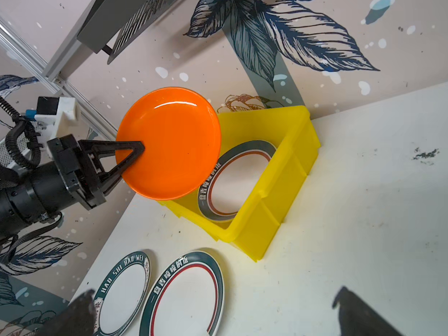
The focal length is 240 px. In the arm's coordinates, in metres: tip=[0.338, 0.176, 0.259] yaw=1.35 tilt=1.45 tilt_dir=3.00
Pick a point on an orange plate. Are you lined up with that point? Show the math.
Orange plate: pixel (171, 119)
Going straight down, the gripper lands: below the picture
Error right in the picture ≈ -0.082 m
Error up in the picture ≈ 0.276 m
Picture right, in the arm's axes = (cos(yaw), sin(yaw)) = (cos(1.35), sin(1.35)) = (0.219, 0.976)
Picture up, in the arm's axes = (-sin(yaw), cos(yaw)) = (-0.976, 0.219)
Move = error right × picture right + error up × picture up = -0.082 × (0.219, 0.976) + 0.276 × (-0.976, 0.219) = (-0.287, -0.020) m
New position = tip + move = (0.338, 0.176) + (-0.287, -0.020) = (0.051, 0.156) m
Distance to move = √((-0.287)² + (-0.020)²) = 0.288 m
Lined up (within 0.02 m)? 0.288 ≥ 0.02, so no
